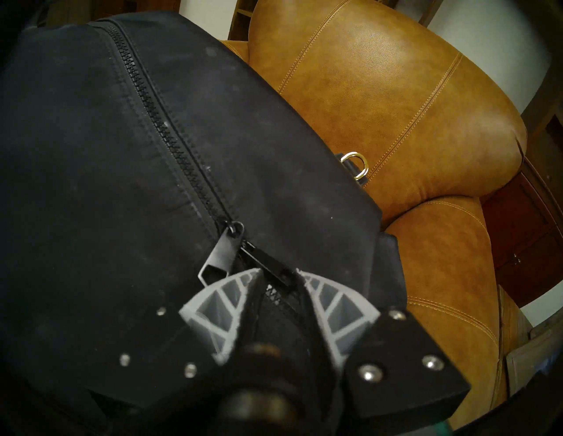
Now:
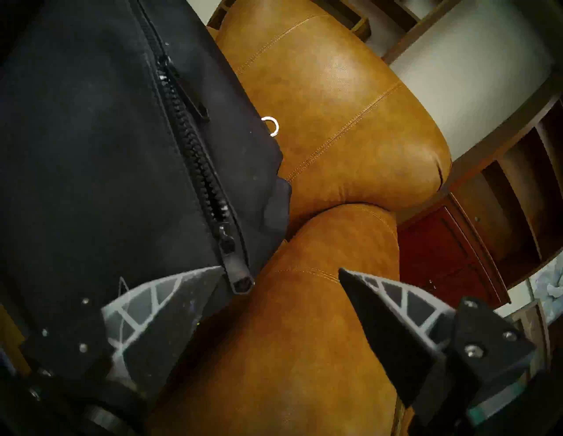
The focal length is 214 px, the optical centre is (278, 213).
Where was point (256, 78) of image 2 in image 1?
[302, 86]
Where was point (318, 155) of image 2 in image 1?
[389, 156]
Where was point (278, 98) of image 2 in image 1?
[332, 103]
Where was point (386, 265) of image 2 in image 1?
[483, 272]
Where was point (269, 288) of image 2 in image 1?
hidden
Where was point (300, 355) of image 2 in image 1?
hidden
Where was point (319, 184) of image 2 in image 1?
[395, 187]
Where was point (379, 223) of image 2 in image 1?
[468, 218]
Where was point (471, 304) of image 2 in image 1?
on the gripper
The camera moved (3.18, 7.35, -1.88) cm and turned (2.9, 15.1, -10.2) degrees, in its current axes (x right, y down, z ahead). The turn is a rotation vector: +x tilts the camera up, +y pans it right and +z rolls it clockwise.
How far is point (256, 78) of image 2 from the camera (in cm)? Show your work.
In image 1: (302, 86)
Lens distortion: too large to triangulate
Depth: about 49.2 cm
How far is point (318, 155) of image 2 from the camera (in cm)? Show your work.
In image 1: (389, 156)
Lens distortion: small
Without the rotation = (389, 156) rotated by (-2.9, -15.1, 10.2) degrees = (331, 186)
Parallax in y = 186 - 155 = 31 px
Pixels from centre = 186 - 213 = -27 px
Depth = (focal length * move down - pixels from centre * move ahead) / parallax = (214 * 7.35 - (-27) * (-1.88)) / 31 = (1572.9 - 50.76) / 31 = 1522.14 / 31 = 49.1 cm
